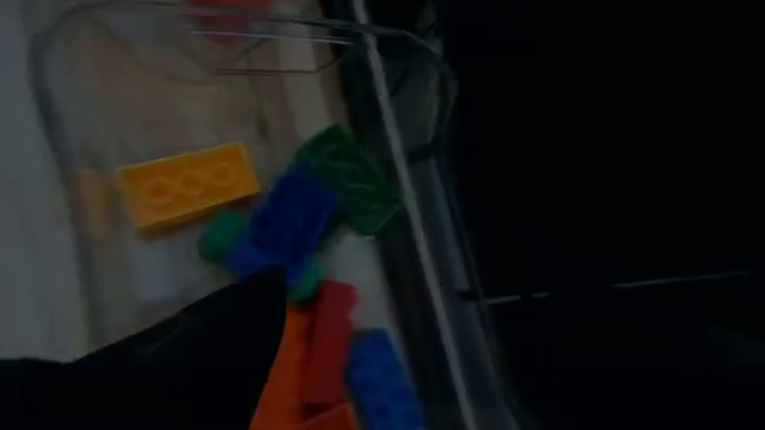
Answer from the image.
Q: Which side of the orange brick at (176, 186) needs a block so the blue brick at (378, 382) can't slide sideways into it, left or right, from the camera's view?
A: right
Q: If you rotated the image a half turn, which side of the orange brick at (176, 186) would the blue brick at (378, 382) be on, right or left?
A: left
